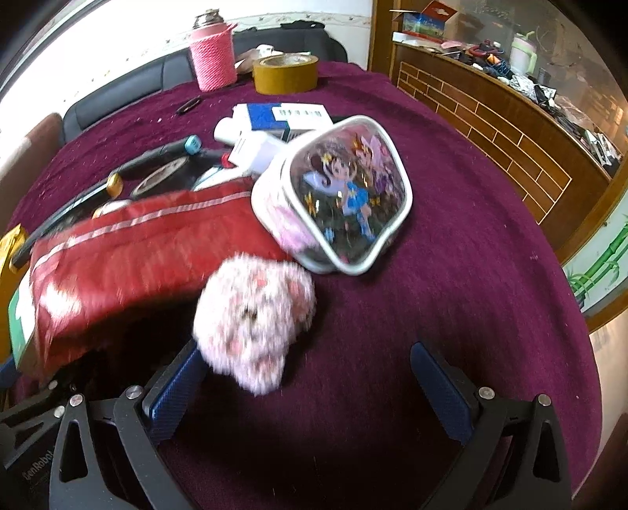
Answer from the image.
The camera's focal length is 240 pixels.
(1) Compared with the wooden counter located at (491, 118), is the surface at (374, 239) farther from the camera?
(A) No (B) Yes
Solution: A
(2) Which is nearer to us in this shot, the cartoon pouch located at (345, 196) or the pink fluffy toy located at (255, 322)?
(A) the cartoon pouch (B) the pink fluffy toy
Solution: B
(3) Estimate depth: the surface at (427, 141).
(A) 8.6 in (B) 6.0 in (C) 12.5 in (D) 17.9 in
Solution: A
(4) how far the surface at (483, 233) from the pink fluffy toy located at (255, 322)
(A) 6.9 in (B) 3.8 in
Solution: A
(5) Work out how far the surface at (369, 127) is from the camera's viewpoint.
(A) 13.9 in (B) 5.1 in (C) 8.4 in
Solution: B
